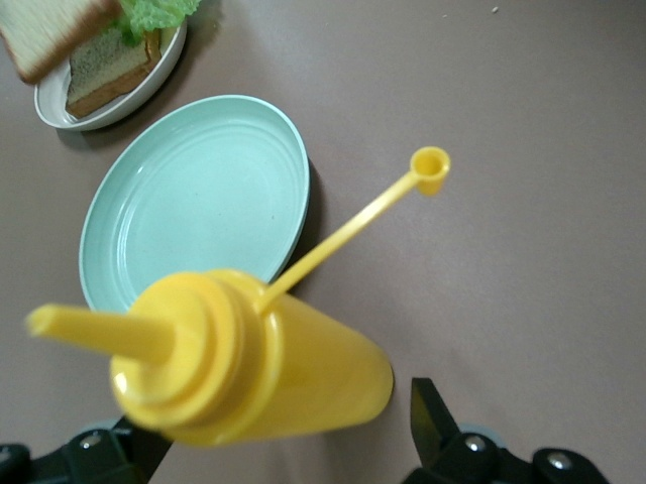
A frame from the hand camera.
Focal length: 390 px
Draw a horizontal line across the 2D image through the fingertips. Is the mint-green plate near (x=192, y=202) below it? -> No.
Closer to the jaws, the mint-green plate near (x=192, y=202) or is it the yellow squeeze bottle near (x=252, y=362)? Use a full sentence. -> Among the mint-green plate near (x=192, y=202) and the yellow squeeze bottle near (x=252, y=362), the end effector's fingertips are closer to the yellow squeeze bottle.
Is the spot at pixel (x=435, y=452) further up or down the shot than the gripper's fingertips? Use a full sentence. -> The spot at pixel (x=435, y=452) is further down in the shot.
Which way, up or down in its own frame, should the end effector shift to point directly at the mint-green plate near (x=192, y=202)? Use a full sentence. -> In the gripper frame, the vertical direction toward the mint-green plate near (x=192, y=202) is up.
